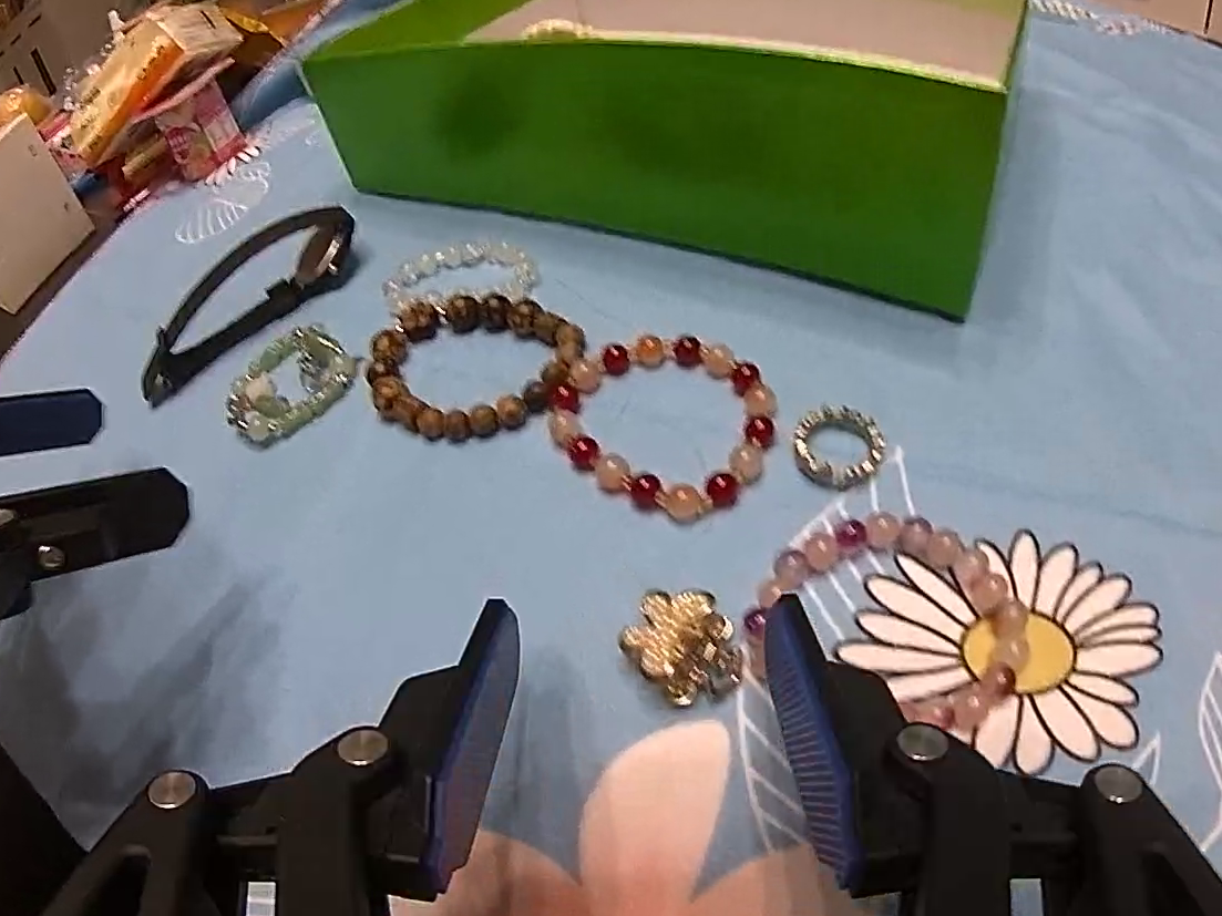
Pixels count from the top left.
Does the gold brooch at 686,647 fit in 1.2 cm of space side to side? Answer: Nope
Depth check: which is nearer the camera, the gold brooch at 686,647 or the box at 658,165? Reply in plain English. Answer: The gold brooch, it seems.
